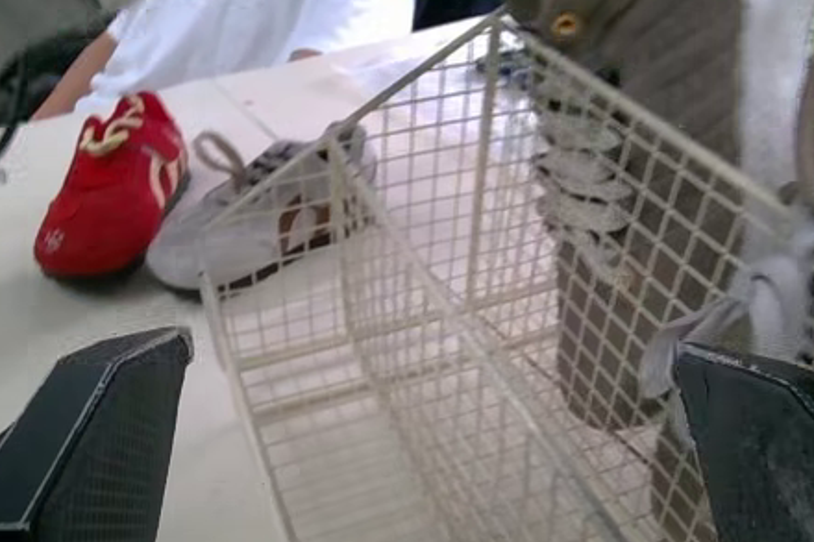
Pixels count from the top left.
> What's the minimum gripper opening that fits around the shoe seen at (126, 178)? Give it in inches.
Somewhere near 2.5 inches.
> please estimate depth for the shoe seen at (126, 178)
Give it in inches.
The depth is 18.2 inches.
